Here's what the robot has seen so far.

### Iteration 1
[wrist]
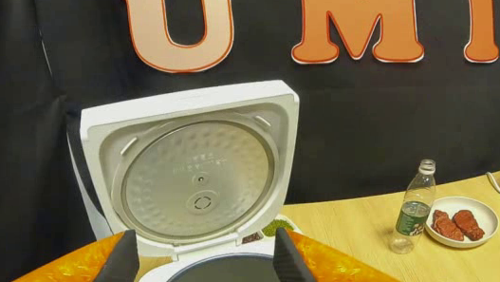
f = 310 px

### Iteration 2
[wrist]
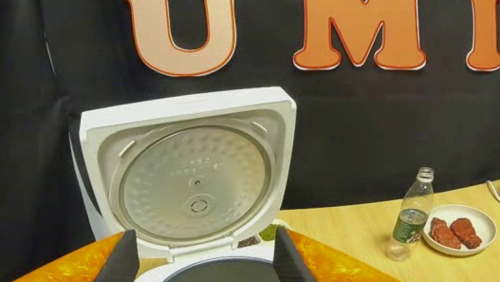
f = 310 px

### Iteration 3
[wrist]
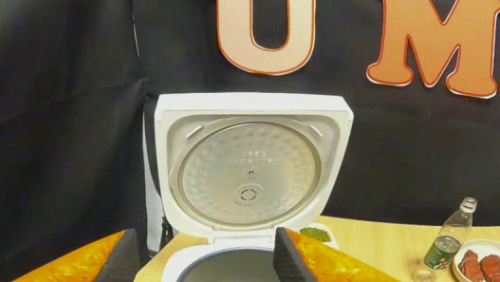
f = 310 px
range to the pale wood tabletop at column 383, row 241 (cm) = 64
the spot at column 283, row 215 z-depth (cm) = 45
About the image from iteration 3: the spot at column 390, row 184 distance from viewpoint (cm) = 75
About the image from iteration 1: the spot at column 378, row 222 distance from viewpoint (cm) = 65
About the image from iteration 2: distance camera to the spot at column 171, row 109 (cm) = 29
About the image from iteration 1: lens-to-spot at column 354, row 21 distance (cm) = 64
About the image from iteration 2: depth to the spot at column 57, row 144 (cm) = 80
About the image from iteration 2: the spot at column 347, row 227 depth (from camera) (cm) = 66
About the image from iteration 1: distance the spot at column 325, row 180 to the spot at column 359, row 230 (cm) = 22
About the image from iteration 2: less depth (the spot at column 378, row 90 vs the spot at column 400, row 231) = spot at column 400, row 231
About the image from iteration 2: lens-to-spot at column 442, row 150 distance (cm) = 75
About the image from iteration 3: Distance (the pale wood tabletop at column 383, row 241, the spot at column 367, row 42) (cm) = 53
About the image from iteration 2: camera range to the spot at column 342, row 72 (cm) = 70
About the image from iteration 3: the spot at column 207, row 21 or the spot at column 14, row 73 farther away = spot at column 207, row 21
